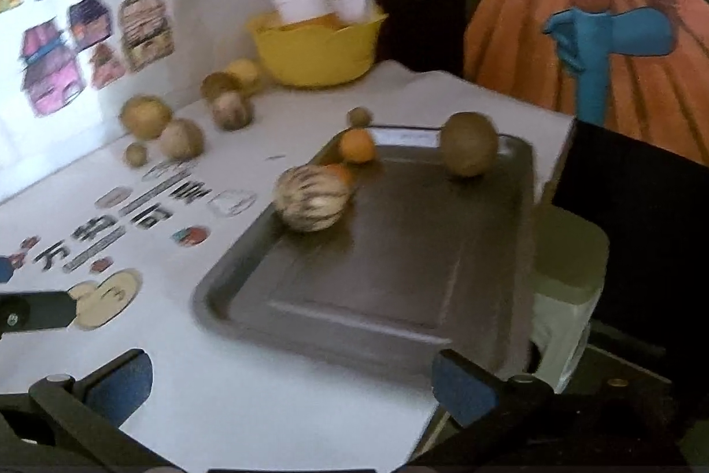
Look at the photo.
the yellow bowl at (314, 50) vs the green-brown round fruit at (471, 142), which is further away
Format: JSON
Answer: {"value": "yellow bowl"}
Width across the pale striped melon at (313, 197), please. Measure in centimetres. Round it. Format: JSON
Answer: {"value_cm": 6}
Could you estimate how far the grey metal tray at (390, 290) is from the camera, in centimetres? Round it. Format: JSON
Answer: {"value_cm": 27}
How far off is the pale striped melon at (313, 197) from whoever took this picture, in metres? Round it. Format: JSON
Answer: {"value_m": 0.30}
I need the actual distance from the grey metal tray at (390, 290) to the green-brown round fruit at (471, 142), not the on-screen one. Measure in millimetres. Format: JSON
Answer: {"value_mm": 157}
